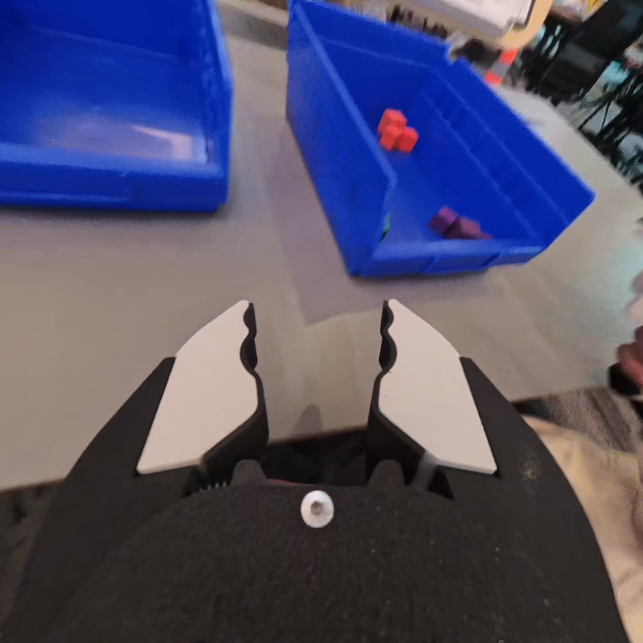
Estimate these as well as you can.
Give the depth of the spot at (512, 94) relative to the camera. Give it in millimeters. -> 689 millimeters
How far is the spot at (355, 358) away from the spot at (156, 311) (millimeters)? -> 147 millimeters
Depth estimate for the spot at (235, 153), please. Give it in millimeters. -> 286 millimeters
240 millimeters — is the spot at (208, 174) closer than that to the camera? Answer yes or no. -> yes
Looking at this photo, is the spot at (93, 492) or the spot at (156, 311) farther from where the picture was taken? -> the spot at (156, 311)
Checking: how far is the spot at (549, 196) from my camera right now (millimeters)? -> 261 millimeters
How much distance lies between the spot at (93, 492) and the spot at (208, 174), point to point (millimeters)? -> 196 millimeters
